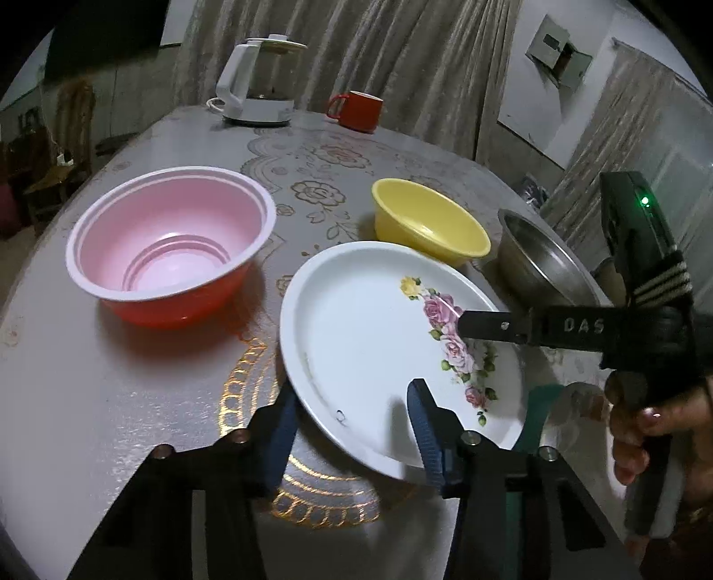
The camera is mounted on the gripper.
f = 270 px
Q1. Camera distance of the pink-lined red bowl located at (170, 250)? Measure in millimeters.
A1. That's 158 millimeters.

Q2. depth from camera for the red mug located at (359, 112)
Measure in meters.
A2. Estimated at 0.488 meters.

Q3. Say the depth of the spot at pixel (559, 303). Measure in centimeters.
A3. That's 21.3 centimeters.

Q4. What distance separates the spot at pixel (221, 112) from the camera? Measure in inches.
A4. 16.5 inches, roughly.

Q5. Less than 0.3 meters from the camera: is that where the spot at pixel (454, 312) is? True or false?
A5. True

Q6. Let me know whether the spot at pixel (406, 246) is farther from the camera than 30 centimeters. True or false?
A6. False

